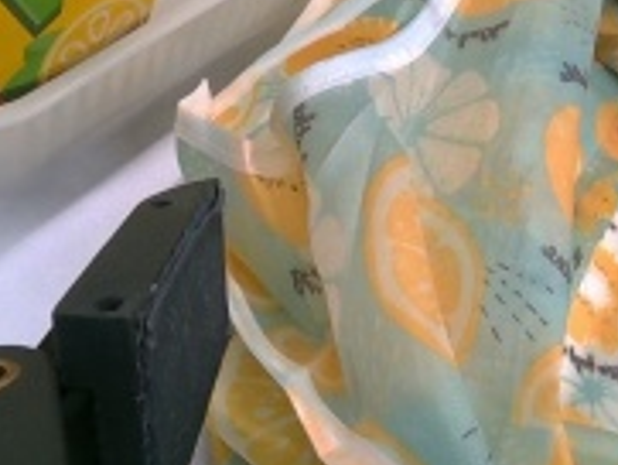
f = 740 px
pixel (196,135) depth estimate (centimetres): 16.5
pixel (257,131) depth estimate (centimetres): 17.9
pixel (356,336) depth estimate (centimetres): 13.2
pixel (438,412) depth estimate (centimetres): 12.0
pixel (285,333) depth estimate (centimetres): 15.9
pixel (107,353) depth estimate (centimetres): 7.1
